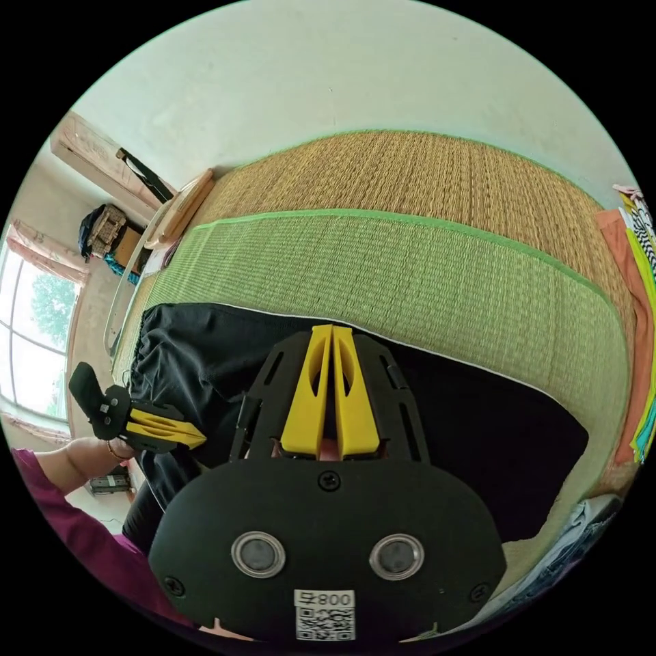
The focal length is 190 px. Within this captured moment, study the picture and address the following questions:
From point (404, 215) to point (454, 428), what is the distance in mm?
239

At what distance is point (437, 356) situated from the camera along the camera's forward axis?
0.16m

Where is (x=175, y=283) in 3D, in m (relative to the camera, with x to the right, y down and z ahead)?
(-0.420, -0.133, 0.407)

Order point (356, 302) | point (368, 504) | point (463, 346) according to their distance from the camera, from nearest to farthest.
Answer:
1. point (368, 504)
2. point (463, 346)
3. point (356, 302)

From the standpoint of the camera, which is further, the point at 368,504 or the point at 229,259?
the point at 229,259

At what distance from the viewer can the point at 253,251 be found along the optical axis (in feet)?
0.95

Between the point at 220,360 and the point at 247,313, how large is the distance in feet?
0.25

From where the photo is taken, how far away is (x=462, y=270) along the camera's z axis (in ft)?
0.54

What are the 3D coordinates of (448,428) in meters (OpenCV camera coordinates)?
(0.102, 0.083, 0.137)

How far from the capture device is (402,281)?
0.623ft

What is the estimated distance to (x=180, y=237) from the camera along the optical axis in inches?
19.20

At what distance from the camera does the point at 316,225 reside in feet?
0.83

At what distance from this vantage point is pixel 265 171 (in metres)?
0.37

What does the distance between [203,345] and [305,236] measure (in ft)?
0.76

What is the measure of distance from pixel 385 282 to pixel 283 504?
0.20m

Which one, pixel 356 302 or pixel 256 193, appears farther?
pixel 256 193

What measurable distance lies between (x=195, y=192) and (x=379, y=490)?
0.82 metres

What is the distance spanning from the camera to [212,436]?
22.3 centimetres

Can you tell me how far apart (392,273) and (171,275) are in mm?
604

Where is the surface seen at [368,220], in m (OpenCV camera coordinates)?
(0.048, -0.145, 0.221)

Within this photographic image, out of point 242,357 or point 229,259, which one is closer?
point 242,357

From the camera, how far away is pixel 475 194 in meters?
0.17

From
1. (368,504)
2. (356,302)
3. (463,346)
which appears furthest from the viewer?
(356,302)
